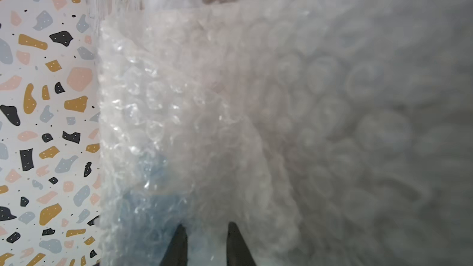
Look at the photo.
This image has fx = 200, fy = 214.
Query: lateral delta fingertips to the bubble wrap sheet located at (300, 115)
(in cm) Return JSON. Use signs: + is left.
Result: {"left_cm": -3.3}
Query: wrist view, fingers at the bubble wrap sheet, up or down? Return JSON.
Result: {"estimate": "up"}
